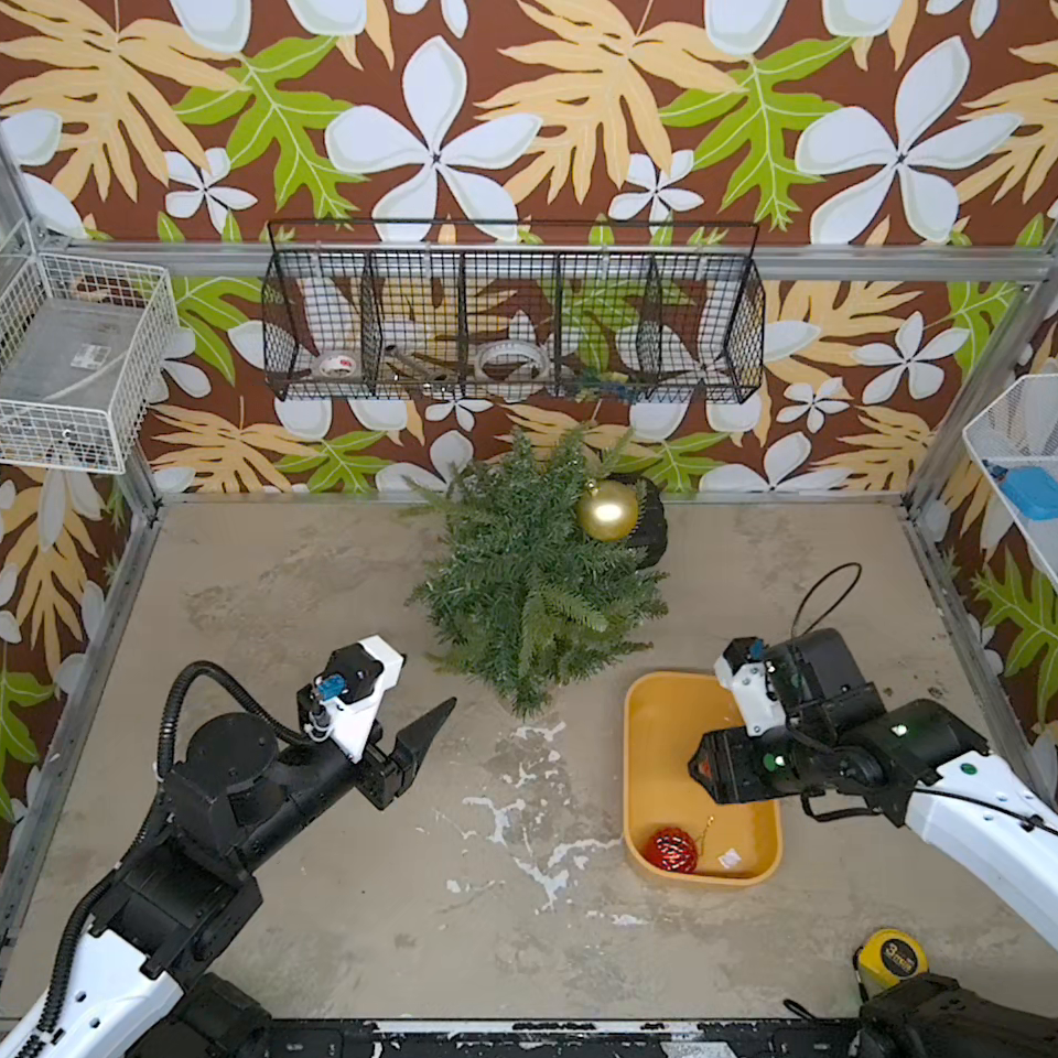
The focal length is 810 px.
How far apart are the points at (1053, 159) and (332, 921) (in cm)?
112.9
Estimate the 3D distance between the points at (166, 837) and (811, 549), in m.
0.950
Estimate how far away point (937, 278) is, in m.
0.986
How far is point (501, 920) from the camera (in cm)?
84.9
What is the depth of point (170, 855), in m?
0.551
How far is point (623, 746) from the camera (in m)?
0.903
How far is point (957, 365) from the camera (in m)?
1.088
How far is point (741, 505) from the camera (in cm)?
125.7
